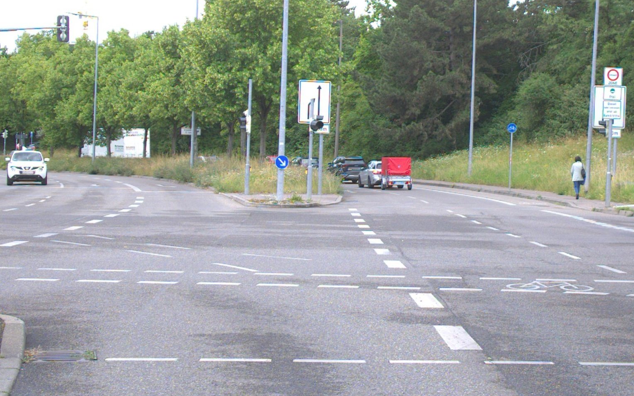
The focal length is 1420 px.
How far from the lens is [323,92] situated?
5331 cm

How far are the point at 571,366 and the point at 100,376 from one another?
335 cm

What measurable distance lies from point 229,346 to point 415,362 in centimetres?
160

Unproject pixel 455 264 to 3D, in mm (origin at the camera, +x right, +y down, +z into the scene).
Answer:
(1993, 947, 20353)

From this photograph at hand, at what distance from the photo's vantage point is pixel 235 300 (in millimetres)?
14477

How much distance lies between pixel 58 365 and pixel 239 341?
1634 mm

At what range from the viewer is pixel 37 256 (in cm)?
2051

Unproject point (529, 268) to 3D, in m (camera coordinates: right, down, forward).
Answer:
(2.95, 0.97, 19.61)

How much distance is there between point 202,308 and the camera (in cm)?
1373

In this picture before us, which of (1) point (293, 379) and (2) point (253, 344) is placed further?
(2) point (253, 344)

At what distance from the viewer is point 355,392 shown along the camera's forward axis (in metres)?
9.17

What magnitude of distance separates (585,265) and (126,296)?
27.3ft

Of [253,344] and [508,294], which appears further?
[508,294]

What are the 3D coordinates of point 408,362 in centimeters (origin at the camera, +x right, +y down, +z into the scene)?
(67, 120, 1038)

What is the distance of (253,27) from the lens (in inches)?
2467

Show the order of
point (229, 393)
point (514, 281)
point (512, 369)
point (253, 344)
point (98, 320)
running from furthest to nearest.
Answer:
point (514, 281) → point (98, 320) → point (253, 344) → point (512, 369) → point (229, 393)

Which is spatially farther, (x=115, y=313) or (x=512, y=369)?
(x=115, y=313)

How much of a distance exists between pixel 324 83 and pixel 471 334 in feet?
137

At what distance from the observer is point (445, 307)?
1407 cm

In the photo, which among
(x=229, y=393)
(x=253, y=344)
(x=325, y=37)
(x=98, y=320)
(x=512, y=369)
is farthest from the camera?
(x=325, y=37)

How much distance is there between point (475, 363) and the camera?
10393 mm

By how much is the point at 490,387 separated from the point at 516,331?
3083 mm

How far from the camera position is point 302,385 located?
9.43 meters
